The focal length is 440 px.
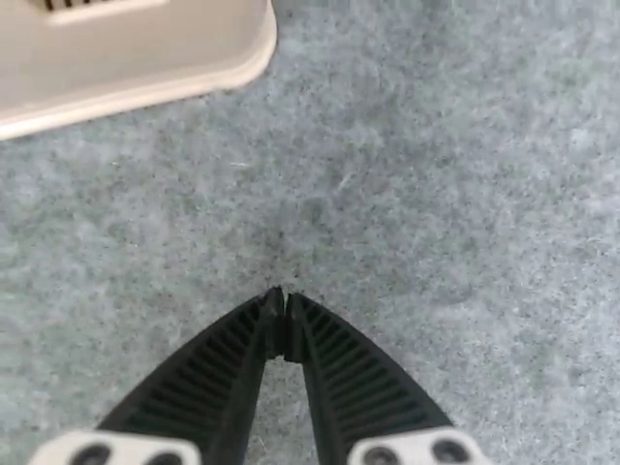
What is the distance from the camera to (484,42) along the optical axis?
0.479 feet

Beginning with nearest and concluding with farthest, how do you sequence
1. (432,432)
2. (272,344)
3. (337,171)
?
(432,432) → (272,344) → (337,171)

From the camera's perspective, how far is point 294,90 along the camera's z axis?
139 mm

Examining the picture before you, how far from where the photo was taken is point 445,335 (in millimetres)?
148

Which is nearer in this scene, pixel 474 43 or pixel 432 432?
pixel 432 432

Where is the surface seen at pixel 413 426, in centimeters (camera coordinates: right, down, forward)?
(1.9, 3.6, 8.0)

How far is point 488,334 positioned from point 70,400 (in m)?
0.135

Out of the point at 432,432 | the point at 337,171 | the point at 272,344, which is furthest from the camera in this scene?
the point at 337,171

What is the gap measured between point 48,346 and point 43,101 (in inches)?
2.82

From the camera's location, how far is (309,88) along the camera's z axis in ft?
0.457

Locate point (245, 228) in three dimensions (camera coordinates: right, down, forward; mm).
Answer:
(-19, 0, 139)

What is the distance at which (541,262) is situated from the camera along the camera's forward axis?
15.2 cm

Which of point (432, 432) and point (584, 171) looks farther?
point (584, 171)

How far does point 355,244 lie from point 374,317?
2.5 cm

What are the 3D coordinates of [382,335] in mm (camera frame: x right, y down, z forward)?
(25, 36, 146)

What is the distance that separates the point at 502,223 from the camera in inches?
5.88

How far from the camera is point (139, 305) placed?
0.135 m

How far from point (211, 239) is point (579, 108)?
0.132 metres

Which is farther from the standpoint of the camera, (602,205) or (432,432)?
(602,205)

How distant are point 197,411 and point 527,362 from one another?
0.392 feet

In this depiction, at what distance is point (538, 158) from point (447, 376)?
80mm

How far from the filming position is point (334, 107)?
141 millimetres

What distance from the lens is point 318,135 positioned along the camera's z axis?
140 millimetres
